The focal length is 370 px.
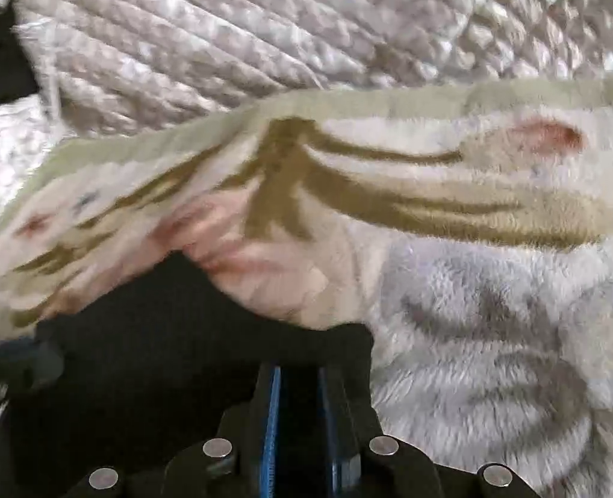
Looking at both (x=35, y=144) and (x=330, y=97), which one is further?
(x=35, y=144)

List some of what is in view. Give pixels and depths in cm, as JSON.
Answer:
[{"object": "pants", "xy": [190, 324], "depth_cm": 15.6}]

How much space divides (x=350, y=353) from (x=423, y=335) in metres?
0.03

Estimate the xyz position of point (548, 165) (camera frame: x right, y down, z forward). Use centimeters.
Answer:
(15.1, -5.5, 19.3)

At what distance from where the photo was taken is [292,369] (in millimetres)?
134

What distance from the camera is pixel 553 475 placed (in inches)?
3.42

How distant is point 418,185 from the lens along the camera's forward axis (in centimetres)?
21.6

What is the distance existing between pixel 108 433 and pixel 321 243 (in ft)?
0.47

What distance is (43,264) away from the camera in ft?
0.93

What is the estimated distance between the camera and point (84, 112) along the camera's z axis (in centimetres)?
44.9

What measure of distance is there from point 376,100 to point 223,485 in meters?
0.31

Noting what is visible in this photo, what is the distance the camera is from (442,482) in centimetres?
6.5

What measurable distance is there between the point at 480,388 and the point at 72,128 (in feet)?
1.98

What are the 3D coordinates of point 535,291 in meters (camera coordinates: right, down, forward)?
(0.102, 0.016, 0.141)

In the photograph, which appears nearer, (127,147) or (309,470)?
(309,470)

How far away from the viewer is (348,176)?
9.44 inches

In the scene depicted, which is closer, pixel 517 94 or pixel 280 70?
pixel 517 94

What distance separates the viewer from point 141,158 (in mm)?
378
